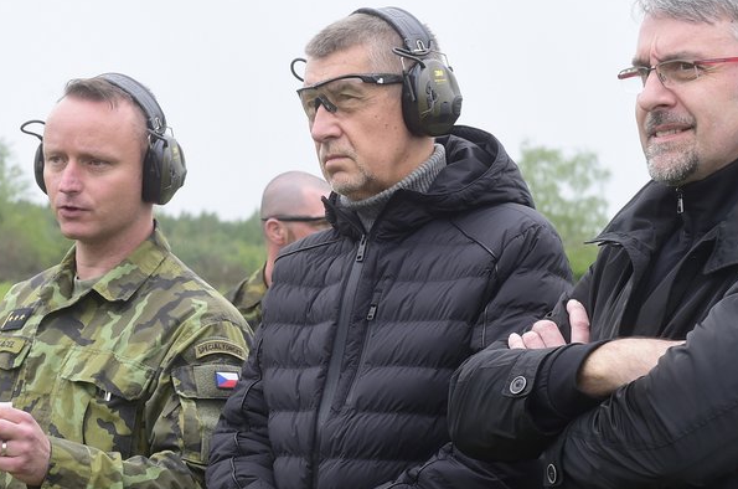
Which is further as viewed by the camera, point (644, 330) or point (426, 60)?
point (426, 60)

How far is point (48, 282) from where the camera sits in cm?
438

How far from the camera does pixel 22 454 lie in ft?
12.0

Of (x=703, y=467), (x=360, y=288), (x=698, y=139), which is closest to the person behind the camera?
(x=703, y=467)

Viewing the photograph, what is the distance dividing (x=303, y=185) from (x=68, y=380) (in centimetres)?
309

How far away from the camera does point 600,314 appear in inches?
124

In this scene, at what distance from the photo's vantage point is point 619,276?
315 cm

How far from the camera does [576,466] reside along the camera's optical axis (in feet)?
8.97

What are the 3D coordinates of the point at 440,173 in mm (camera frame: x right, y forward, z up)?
(198, 3772, 196)

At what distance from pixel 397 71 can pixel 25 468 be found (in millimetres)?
1472

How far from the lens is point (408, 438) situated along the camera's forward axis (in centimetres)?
344

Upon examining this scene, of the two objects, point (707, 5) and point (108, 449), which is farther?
point (108, 449)

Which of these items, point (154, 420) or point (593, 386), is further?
point (154, 420)

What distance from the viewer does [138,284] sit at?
424 cm

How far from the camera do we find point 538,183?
74228 mm

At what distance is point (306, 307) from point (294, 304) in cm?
6

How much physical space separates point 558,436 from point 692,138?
0.72 meters

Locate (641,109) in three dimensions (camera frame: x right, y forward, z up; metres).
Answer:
(0.61, 3.08, 0.30)

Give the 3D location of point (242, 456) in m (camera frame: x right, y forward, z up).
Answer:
(-0.35, 3.77, -0.59)

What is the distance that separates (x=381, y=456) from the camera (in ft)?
11.3

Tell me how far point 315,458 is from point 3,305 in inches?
58.0

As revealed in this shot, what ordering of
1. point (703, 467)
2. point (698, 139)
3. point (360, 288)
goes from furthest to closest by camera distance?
point (360, 288) > point (698, 139) > point (703, 467)

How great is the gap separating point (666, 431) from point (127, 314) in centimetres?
206
